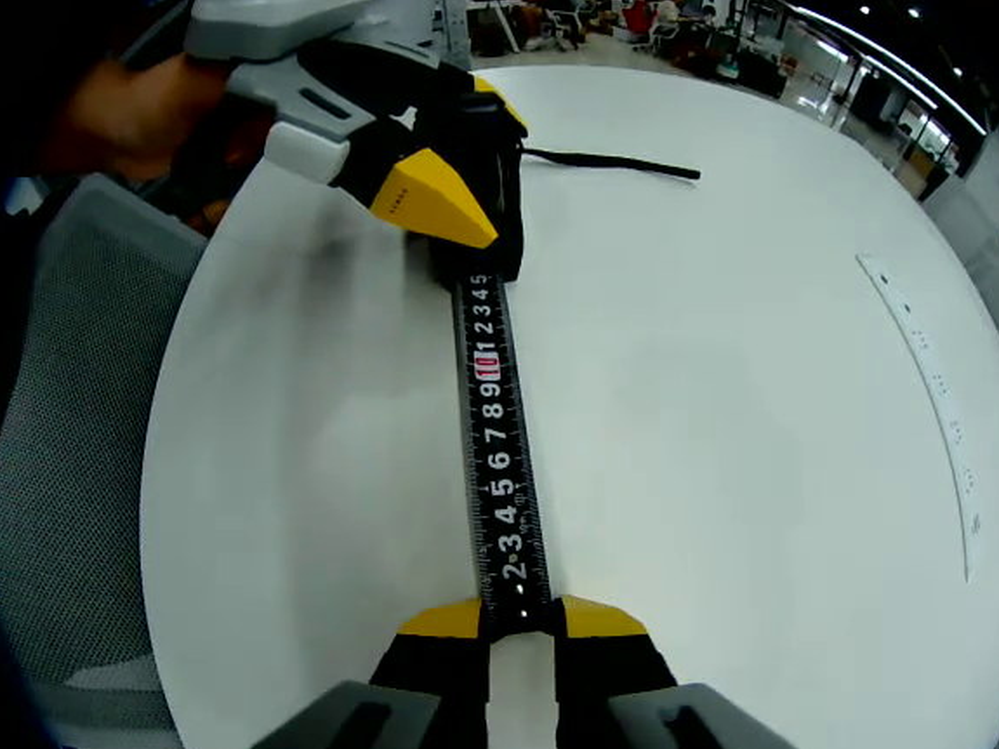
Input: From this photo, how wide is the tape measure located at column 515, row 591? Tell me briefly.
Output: I'd estimate 2.2 cm.
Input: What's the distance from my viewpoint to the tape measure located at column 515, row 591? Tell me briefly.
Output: 10.9 cm.
